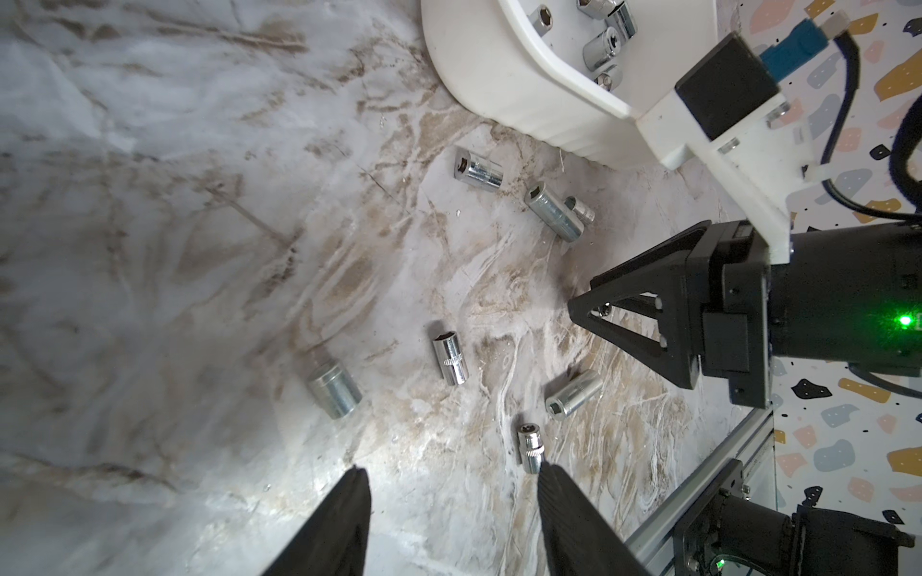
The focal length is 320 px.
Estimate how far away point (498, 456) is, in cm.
20.2
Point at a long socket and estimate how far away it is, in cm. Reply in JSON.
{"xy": [542, 200], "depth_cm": 21.1}
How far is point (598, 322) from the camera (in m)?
0.212
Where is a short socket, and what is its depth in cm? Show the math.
Location: (446, 344)
Edges: (443, 334), (458, 385)
Size in pixels = sqrt((458 - 443)**2 + (385 - 334)**2) = 53 px
Actual size ~ 2.7 cm
Depth = focal length * actual size / size in pixels = 320 * 2.7 / 53 = 16.3 cm
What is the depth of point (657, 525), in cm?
31.5
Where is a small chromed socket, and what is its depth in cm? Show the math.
Location: (478, 173)
Edges: (455, 162), (502, 182)
Size in pixels = sqrt((502 - 455)**2 + (182 - 162)**2) = 51 px
Actual size ~ 2.9 cm
Depth = focal length * actual size / size in pixels = 320 * 2.9 / 51 = 18.2 cm
